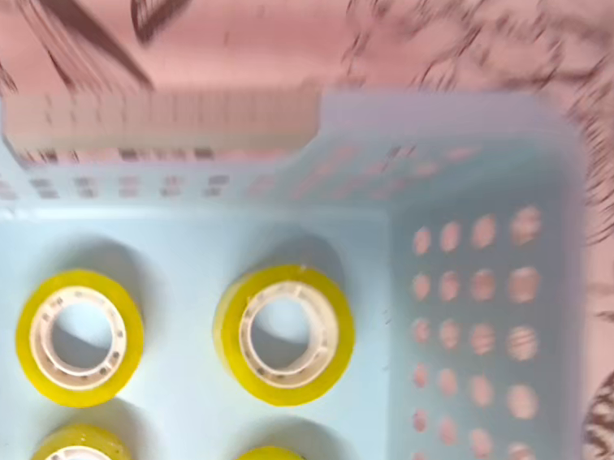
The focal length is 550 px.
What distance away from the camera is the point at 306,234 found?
0.232 m

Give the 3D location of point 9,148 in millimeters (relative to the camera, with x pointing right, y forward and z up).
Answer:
(-78, 135, 22)

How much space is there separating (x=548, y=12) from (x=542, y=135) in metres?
0.123

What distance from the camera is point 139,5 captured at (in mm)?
222

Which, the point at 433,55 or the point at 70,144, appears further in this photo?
the point at 433,55

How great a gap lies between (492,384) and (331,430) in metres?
0.070

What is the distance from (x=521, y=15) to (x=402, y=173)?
10.8 cm

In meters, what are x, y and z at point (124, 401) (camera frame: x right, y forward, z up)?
(-0.070, 0.205, -0.063)

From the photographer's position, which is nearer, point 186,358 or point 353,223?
point 186,358

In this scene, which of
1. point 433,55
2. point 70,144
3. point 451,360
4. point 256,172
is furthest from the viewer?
point 433,55

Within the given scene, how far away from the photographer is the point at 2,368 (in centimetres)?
19.1

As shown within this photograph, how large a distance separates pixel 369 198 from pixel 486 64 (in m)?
0.075

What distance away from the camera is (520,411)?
17.2 cm

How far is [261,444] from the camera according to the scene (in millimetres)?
220

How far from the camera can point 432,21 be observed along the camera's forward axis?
0.839ft

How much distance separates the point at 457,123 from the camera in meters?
0.160

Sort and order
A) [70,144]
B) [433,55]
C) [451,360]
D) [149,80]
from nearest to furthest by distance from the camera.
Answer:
[70,144] → [451,360] → [149,80] → [433,55]

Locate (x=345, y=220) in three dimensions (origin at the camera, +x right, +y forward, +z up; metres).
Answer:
(0.012, 0.237, 0.003)

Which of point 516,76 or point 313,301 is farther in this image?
point 516,76

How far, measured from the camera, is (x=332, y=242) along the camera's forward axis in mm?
235

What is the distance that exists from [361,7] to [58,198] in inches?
5.44

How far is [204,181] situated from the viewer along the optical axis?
184mm

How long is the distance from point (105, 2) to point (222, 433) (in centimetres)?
16.8
